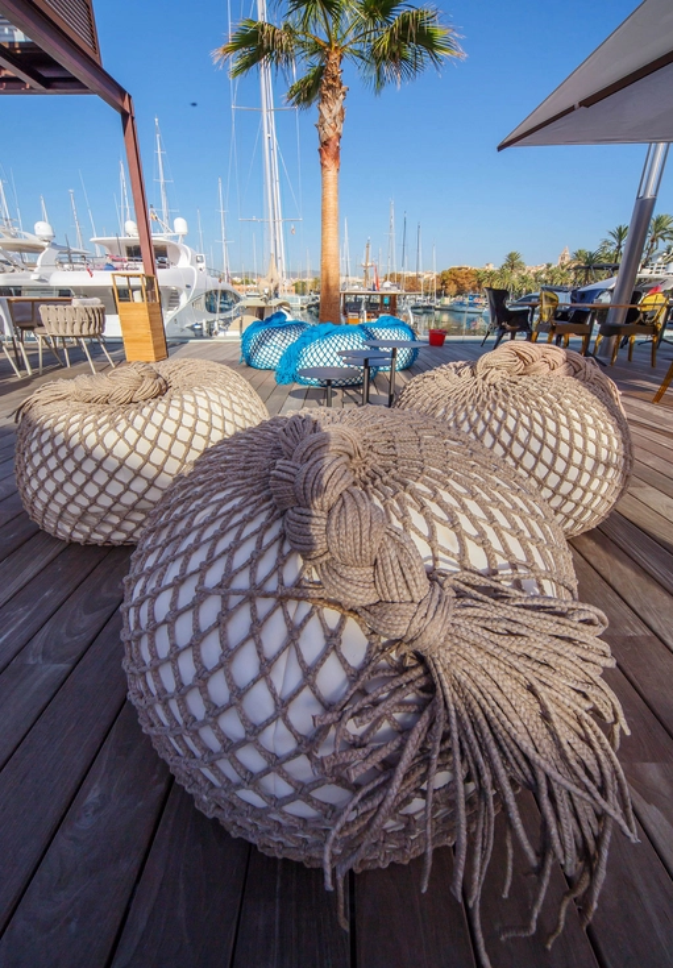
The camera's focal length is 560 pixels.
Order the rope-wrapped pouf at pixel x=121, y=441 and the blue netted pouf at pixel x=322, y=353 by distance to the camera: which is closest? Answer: The rope-wrapped pouf.
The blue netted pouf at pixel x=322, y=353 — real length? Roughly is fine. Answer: Roughly 0.8 m.
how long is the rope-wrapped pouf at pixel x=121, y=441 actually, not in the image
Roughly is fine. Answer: Roughly 0.9 m.
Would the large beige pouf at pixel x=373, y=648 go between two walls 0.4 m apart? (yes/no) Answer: No.
